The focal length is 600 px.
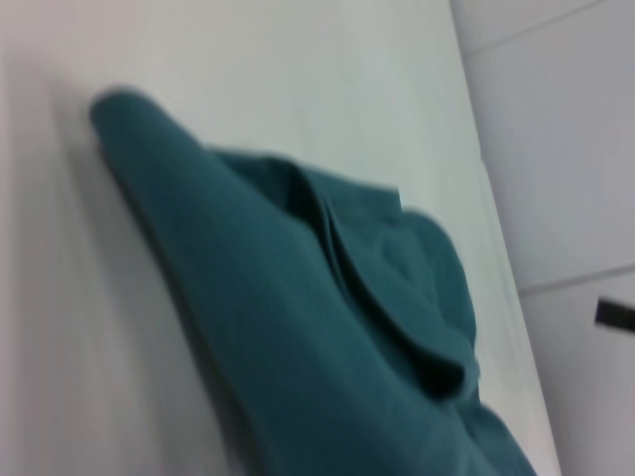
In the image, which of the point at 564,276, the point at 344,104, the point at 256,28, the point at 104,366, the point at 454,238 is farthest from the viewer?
the point at 564,276

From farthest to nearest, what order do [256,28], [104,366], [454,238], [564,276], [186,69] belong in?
[564,276] → [454,238] → [256,28] → [186,69] → [104,366]

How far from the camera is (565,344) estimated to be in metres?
0.84

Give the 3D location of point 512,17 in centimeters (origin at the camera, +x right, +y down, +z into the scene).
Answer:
(31.2, -34.9, 94.7)

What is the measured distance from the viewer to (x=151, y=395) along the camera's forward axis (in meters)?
0.20

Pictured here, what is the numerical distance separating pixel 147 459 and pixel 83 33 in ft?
0.49

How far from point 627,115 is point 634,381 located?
0.36 meters

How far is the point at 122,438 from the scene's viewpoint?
0.611 feet

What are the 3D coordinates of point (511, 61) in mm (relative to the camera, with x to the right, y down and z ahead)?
(308, -278, 938)

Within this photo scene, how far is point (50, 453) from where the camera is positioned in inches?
6.51

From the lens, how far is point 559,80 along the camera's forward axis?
2.949 ft

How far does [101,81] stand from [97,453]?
129mm

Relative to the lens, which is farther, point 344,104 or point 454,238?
point 454,238

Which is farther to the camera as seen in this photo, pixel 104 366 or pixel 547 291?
pixel 547 291

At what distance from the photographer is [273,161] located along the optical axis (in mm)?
301

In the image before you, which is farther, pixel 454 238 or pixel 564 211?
pixel 564 211

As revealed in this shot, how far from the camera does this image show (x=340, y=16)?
484 mm

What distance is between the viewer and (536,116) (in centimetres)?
90.7

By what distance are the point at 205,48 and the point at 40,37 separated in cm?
10.1

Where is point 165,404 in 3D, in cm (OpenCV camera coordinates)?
(-4.9, 5.5, 20.5)

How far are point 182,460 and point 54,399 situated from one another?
0.05m

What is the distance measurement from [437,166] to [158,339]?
1.582 feet

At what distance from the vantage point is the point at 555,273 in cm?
86.4
